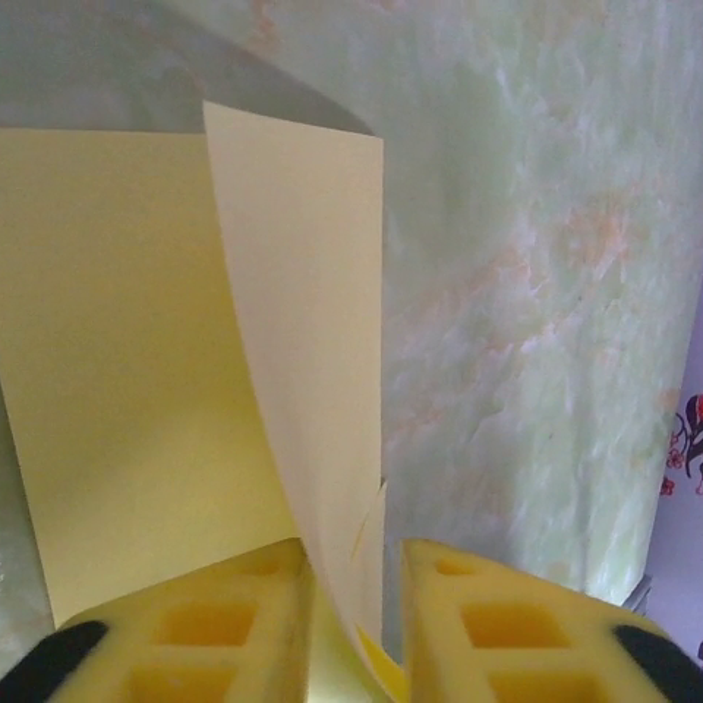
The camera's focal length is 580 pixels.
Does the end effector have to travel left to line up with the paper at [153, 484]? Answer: yes
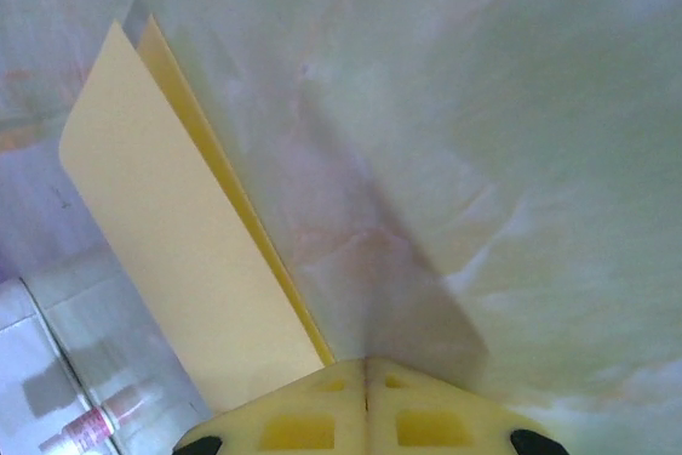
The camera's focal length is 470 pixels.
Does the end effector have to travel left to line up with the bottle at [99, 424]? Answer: yes
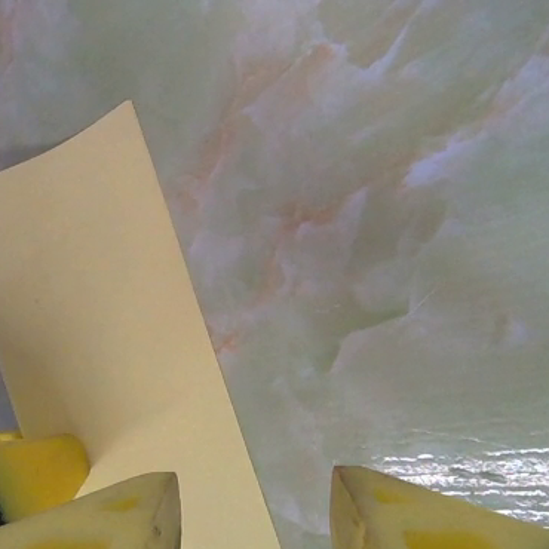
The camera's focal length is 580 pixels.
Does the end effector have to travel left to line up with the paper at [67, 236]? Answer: yes
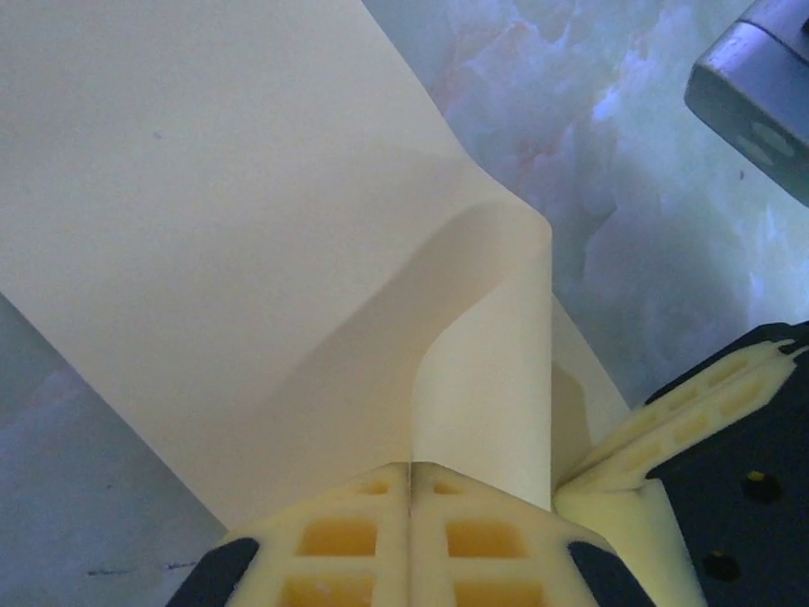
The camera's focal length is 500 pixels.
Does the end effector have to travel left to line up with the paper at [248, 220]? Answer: yes
